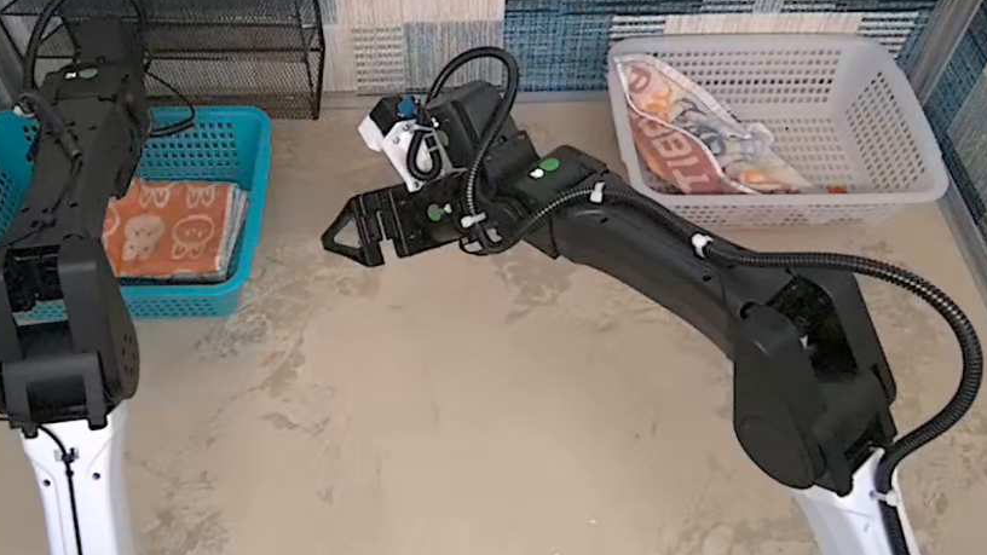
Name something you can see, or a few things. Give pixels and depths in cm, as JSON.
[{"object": "aluminium frame post", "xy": [935, 64], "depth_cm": 120.3}]
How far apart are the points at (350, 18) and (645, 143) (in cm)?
40.3
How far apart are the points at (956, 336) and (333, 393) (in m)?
0.63
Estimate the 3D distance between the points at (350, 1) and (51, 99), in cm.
47.1
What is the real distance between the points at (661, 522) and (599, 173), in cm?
37.7
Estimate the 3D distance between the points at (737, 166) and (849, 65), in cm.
20.7
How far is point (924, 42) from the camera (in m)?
1.20
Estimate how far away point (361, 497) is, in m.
0.89
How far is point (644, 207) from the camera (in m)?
0.67
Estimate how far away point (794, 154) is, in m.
1.16
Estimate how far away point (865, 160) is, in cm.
112.6
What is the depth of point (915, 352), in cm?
98.7
